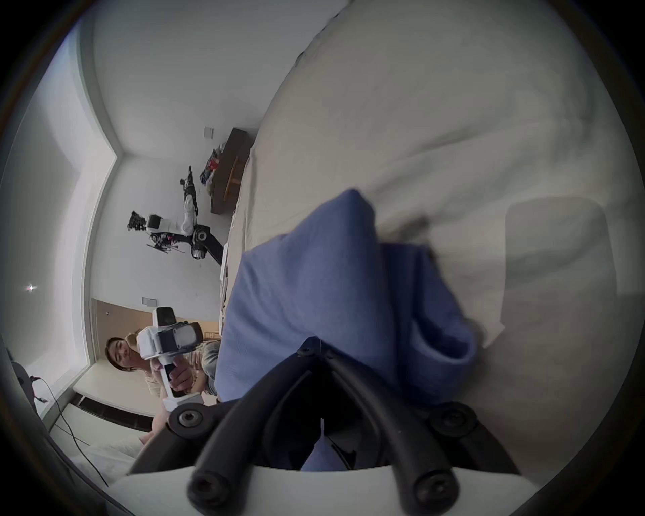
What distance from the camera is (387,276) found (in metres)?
0.087

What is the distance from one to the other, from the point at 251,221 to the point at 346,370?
0.409 metres

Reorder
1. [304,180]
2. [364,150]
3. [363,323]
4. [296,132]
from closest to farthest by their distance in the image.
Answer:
[363,323]
[364,150]
[304,180]
[296,132]

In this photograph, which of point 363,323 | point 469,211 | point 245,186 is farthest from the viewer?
point 245,186

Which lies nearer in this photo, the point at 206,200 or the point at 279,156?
the point at 279,156

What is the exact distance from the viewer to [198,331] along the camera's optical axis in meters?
0.241

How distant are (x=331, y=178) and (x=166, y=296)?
2.470 metres

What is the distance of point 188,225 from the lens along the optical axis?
1.294 meters

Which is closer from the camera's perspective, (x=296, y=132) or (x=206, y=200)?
(x=296, y=132)

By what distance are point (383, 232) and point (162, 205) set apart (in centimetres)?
260.6

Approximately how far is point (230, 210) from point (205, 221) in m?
0.356

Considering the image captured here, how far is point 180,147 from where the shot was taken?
155.1 centimetres

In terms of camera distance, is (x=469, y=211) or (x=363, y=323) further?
(x=363, y=323)

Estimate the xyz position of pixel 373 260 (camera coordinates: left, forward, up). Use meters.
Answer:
(-0.024, 0.087, -0.001)

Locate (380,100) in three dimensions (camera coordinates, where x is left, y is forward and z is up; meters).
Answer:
(-0.042, 0.104, 0.115)

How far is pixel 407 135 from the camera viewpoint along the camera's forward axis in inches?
3.27

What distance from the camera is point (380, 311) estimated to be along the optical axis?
8.0 cm

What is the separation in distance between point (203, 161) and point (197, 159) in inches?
3.25

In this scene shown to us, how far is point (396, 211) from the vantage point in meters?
0.089

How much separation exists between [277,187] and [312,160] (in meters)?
0.113

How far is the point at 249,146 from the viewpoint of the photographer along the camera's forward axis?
5.198ft

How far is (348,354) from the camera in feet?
0.266

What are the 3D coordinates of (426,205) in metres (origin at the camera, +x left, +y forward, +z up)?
(-0.045, 0.073, 0.023)
